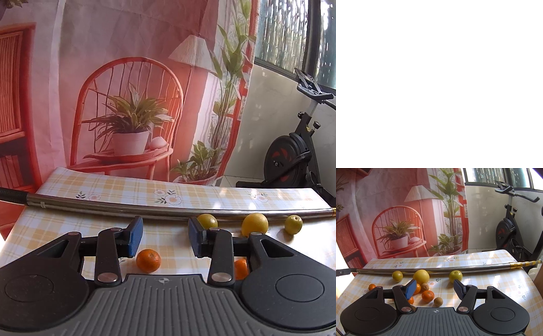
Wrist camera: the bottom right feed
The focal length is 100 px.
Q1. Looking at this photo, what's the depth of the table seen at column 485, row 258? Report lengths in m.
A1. Somewhere near 0.423 m.

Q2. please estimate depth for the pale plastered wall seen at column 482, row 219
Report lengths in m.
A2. I'd estimate 1.181 m.

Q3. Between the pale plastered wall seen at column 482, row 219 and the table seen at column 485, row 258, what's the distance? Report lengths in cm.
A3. They're about 103.3 cm apart.

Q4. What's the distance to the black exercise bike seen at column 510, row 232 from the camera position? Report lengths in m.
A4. 0.751 m.

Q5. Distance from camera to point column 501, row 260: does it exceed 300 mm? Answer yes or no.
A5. Yes.

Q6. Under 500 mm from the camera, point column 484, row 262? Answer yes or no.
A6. Yes.

